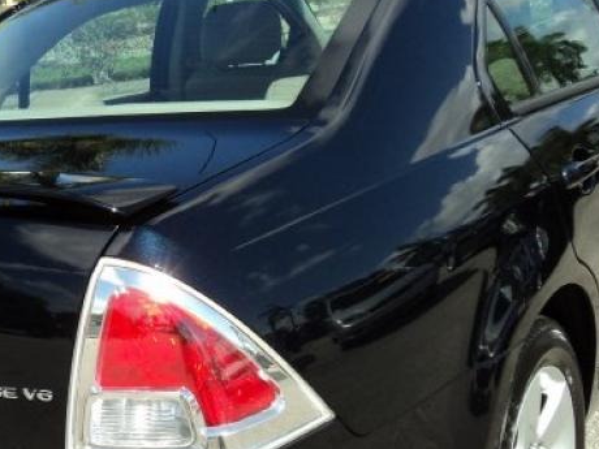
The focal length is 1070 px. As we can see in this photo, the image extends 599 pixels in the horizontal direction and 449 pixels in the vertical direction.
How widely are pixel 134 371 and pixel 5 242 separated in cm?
32

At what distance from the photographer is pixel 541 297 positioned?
7.90 feet

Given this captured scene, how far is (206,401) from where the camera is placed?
1.68 m

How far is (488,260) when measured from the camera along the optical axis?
87.7 inches

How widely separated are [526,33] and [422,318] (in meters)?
1.16

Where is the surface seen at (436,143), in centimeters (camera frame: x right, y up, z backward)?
(28, 16, -228)

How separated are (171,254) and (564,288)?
1234 millimetres

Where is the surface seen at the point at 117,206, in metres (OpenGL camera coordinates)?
(-0.29, 0.03, -1.72)

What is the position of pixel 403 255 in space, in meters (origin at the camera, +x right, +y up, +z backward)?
(0.19, -0.06, -2.02)

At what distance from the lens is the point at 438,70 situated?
7.94ft

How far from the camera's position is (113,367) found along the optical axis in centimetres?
169

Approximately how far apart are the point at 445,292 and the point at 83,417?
0.76 metres

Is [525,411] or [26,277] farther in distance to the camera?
[525,411]

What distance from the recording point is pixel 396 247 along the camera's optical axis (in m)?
2.01

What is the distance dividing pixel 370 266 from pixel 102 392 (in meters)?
0.55

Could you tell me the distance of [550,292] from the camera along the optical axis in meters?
2.47

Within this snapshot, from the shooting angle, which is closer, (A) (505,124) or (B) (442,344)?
(B) (442,344)

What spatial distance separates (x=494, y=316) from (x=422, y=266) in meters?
0.26

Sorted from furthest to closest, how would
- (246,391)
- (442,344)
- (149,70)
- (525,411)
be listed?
(149,70), (525,411), (442,344), (246,391)

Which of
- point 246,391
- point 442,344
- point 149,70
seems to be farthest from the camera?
point 149,70

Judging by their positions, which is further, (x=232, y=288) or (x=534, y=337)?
(x=534, y=337)

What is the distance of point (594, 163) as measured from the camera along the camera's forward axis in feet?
9.19

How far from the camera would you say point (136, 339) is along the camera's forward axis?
168 centimetres
